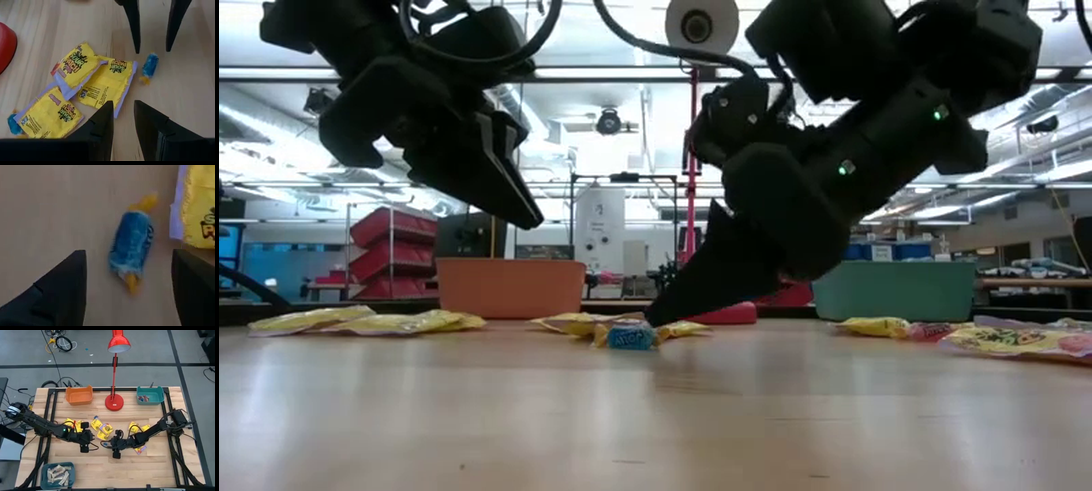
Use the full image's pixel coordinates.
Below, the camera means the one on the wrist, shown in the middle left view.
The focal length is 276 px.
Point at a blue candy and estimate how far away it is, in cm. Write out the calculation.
Pixel: (132, 243)
Edges: (115, 235), (151, 245)
Span in the image = √((151 − 115)² + (245 − 235)²) = 37 px
Actual span ≈ 1.7 cm
Depth = focal length × actual span ÷ span in the image = 276 × 1.7 ÷ 37 = 12.7 cm
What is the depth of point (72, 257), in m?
0.097
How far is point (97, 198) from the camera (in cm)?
14.8
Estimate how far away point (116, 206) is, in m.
0.146
